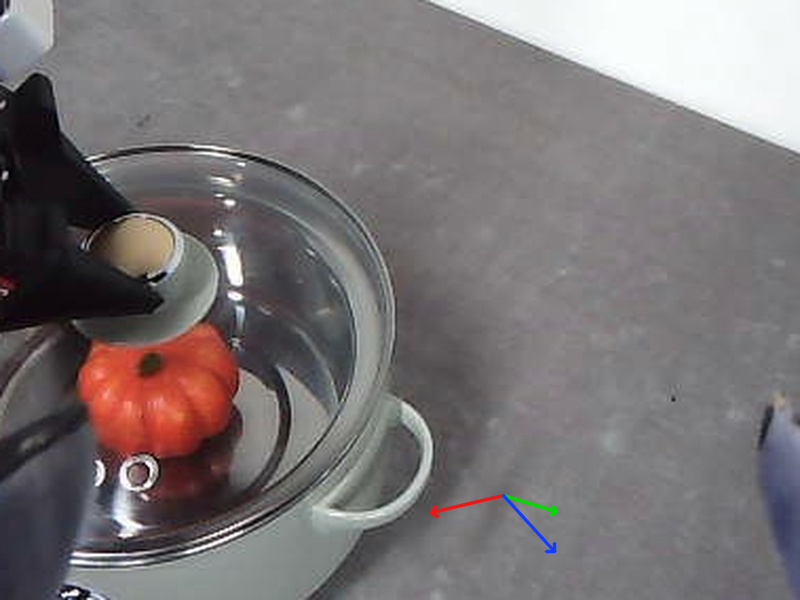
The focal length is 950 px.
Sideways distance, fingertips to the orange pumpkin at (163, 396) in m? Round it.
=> Left by 0.13 m
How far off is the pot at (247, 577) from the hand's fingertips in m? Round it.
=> ~0.33 m
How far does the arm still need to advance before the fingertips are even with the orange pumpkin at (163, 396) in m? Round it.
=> ~0.30 m
